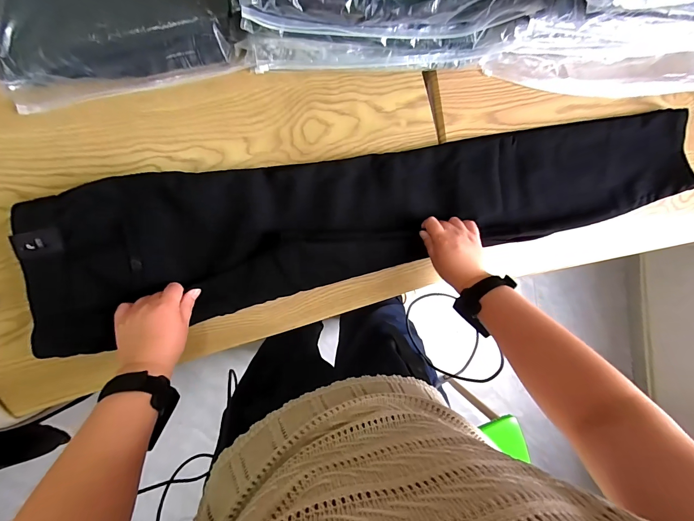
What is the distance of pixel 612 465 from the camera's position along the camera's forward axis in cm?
25.1

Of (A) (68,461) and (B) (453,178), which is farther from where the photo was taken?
(B) (453,178)

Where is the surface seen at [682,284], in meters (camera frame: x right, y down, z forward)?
(1.345, 0.095, 1.243)

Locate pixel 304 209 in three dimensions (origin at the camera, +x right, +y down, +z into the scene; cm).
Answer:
(-6.2, -7.7, 47.7)

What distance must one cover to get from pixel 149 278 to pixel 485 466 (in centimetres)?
43.9

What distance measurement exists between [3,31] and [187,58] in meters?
0.19

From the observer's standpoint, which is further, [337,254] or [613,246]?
[613,246]

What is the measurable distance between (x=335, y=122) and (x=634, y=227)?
60.0 cm

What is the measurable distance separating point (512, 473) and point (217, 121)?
1.702ft

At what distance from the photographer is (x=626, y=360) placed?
1331 millimetres

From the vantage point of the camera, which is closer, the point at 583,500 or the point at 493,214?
the point at 583,500

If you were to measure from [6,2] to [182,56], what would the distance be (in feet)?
0.62

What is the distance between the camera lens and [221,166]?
1.554 ft

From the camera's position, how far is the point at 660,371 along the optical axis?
1356 mm

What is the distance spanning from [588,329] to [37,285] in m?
1.68

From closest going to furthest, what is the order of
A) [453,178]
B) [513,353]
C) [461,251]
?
[513,353], [461,251], [453,178]

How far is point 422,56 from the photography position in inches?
18.31

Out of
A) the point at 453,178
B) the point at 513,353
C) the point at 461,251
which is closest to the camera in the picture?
the point at 513,353

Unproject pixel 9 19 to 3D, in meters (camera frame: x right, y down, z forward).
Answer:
(-0.391, -0.280, 0.383)

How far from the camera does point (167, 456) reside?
113.4 cm

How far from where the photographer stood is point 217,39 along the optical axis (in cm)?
42.9

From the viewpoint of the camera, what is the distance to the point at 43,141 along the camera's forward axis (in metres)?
0.44

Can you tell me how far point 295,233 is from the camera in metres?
0.47
